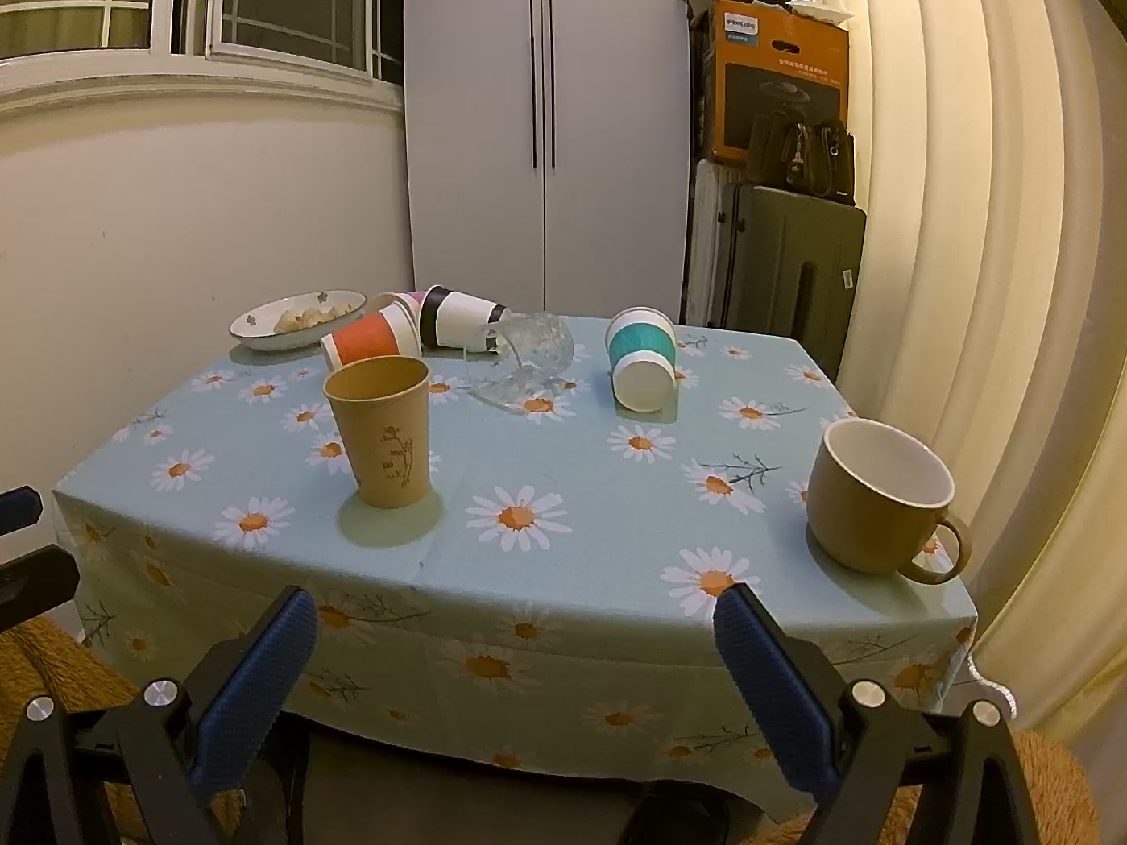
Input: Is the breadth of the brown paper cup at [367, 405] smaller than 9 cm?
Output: Yes.
